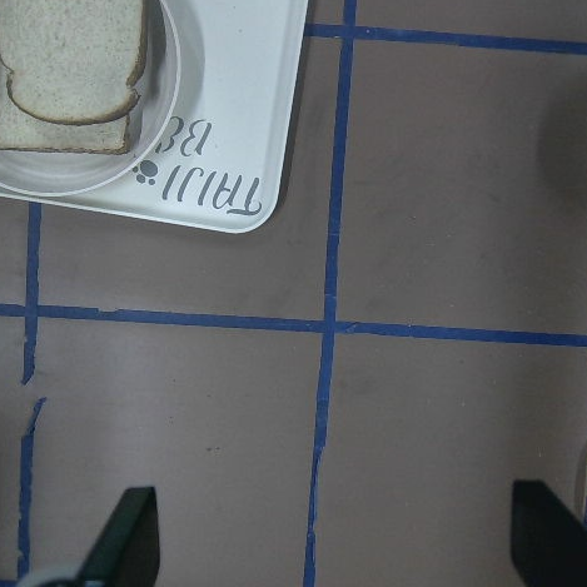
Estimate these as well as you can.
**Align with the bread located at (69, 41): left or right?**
left

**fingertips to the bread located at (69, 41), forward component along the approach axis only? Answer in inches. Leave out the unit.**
11.2

